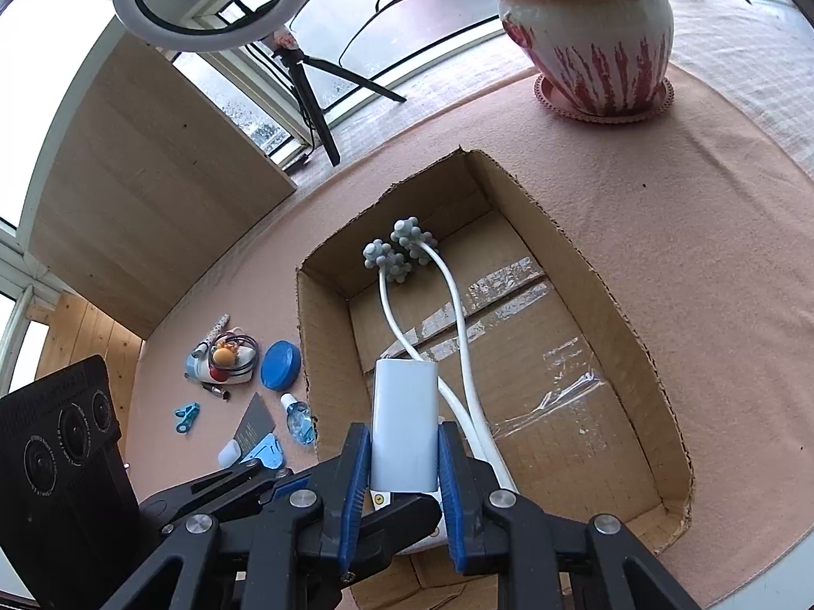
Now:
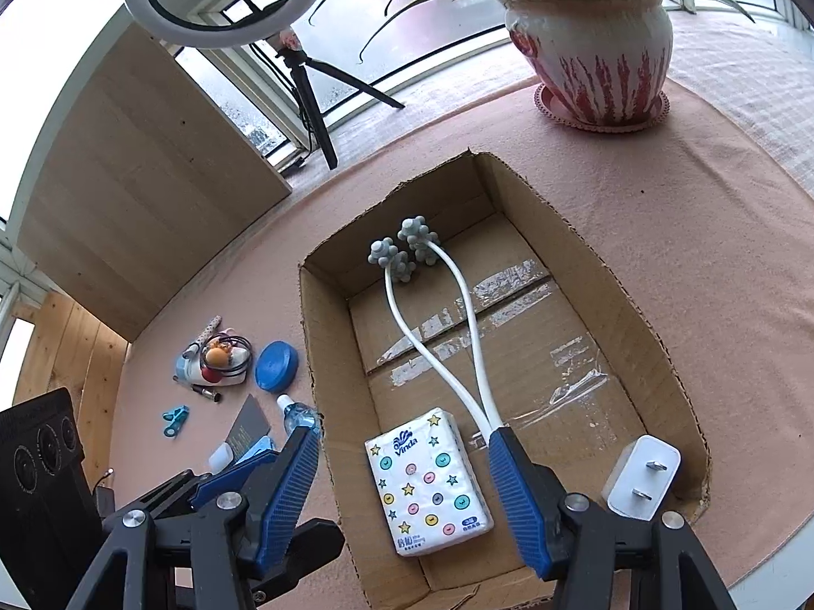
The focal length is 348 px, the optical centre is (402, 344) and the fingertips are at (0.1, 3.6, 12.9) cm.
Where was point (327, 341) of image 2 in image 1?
[323, 345]
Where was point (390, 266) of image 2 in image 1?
[384, 268]
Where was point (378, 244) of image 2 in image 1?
[371, 247]
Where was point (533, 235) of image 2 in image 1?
[527, 233]
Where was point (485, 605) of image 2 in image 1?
[463, 607]
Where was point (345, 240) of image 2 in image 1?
[340, 243]
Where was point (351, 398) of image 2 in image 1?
[347, 401]
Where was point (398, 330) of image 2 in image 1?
[392, 333]
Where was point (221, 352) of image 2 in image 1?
[227, 352]
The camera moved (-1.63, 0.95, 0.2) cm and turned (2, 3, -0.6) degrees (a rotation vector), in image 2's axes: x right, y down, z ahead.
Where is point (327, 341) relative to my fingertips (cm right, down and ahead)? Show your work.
Match in image 1: (323, 345)
Lens distortion: small
Without the rotation = (323, 345) rotated by (-2, -3, 0.6) degrees = (303, 356)
Shift in x = 303 − 327 = -24 px
Pixels from centre = 303 − 402 = -99 px
Depth = (focal length × move right − pixels from centre × move ahead) / shift = (348 × (-1.63) − (-99) × 0.2) / (-24) = (-567.24 − (-19.8)) / (-24) = -547.44 / (-24) = 22.8 cm
Right of the camera = (x − centre x) × depth / focal length = (327 − 402) × 22.8 / 348 = -4.9 cm
Down from the camera = (y − centre y) × depth / focal length = (341 − 344) × 22.8 / 348 = -0.2 cm
Offset = (right, down, depth) − fingertips = (-4.9, -0.2, 22.8) − (0.1, 3.6, 12.9) = (-5.0, -3.8, 9.9) cm
Between the fingers? no
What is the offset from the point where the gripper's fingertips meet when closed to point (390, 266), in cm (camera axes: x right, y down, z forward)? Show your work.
Match in image 1: (384, 268)
Lens distortion: small
Without the rotation = (384, 268) rotated by (-2, -3, 0.6) degrees = (367, 280)
Shift in x = 367 − 390 = -23 px
Pixels from centre = 367 − 402 = -35 px
Depth = (focal length × move right − pixels from centre × move ahead) / shift = (348 × (-1.63) − (-35) × 0.2) / (-23) = (-567.24 − (-7)) / (-23) = -560.24 / (-23) = 24.4 cm
Right of the camera = (x − centre x) × depth / focal length = (390 − 402) × 24.4 / 348 = -0.8 cm
Down from the camera = (y − centre y) × depth / focal length = (266 − 344) × 24.4 / 348 = -5.5 cm
Offset = (right, down, depth) − fingertips = (-0.8, -5.5, 24.4) − (0.1, 3.6, 12.9) = (-0.9, -9.1, 11.5) cm
Between the fingers? no
